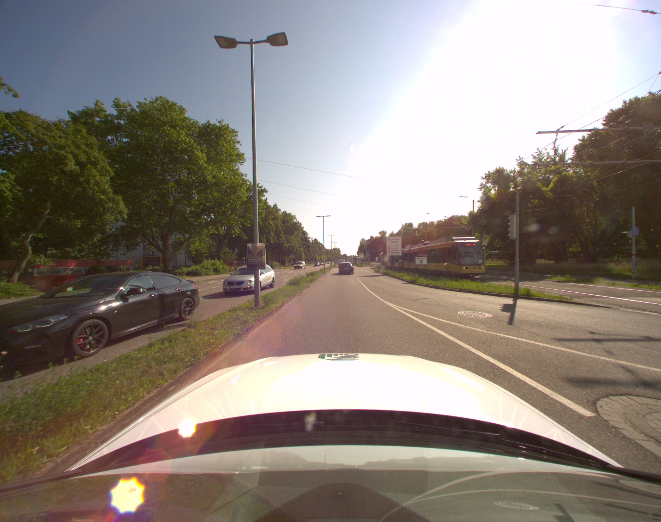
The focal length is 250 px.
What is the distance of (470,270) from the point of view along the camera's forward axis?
1870 cm

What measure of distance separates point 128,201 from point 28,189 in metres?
7.10

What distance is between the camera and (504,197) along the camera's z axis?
33.2m

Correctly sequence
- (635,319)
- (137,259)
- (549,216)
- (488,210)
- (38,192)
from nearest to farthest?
(635,319) → (38,192) → (549,216) → (488,210) → (137,259)

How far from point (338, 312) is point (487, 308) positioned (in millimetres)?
4662

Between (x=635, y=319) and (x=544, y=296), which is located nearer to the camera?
(x=635, y=319)

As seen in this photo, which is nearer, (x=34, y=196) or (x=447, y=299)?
(x=447, y=299)

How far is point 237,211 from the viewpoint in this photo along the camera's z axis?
3334cm

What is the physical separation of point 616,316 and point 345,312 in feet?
22.6

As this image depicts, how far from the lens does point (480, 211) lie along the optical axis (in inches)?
1450

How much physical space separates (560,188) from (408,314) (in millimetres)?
33228

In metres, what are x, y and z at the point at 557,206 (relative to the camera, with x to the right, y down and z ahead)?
(26.17, -6.17, 29.07)

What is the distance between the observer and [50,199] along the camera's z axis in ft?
49.2

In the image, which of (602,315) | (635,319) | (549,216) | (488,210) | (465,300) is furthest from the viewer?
(488,210)

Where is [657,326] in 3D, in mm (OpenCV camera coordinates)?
(7022, 1442, 5380)

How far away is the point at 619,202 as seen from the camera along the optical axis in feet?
89.7

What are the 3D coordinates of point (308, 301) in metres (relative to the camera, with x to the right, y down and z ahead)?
(-1.03, 1.61, 9.54)

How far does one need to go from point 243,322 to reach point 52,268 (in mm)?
22358

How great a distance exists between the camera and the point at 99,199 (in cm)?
1598

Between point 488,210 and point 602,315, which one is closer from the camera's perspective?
point 602,315

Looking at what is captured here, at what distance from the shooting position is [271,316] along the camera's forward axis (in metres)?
6.92

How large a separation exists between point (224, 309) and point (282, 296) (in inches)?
89.9

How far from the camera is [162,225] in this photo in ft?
87.3
